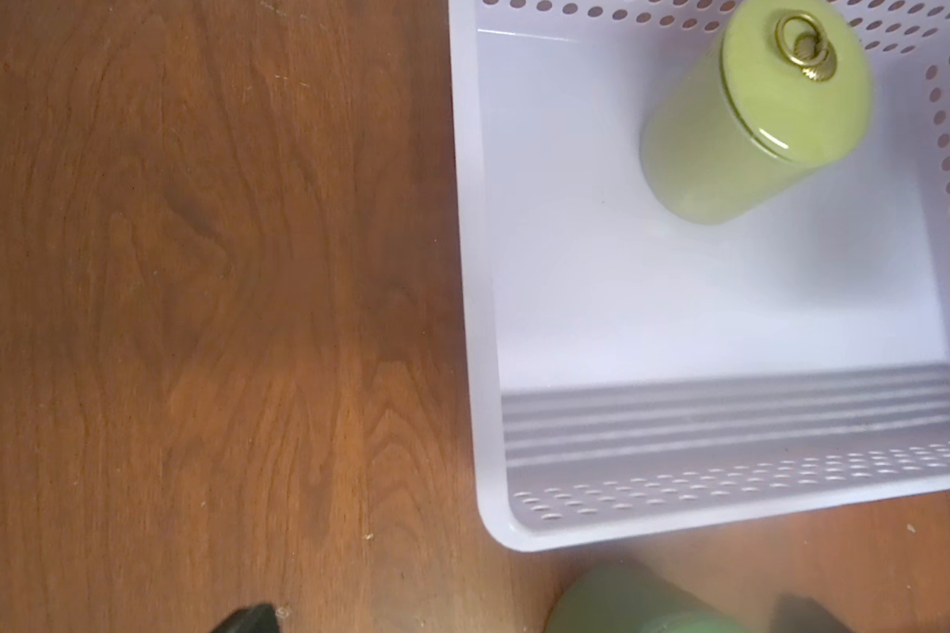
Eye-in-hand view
The horizontal and vertical correction to target the yellow-green tea canister is 10.3 cm right and 5.7 cm up.
The left/right gap between the gripper fingers and the basket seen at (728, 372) measures 11.3 cm right.
From where the picture was taken, the basket is about 30.6 cm away.
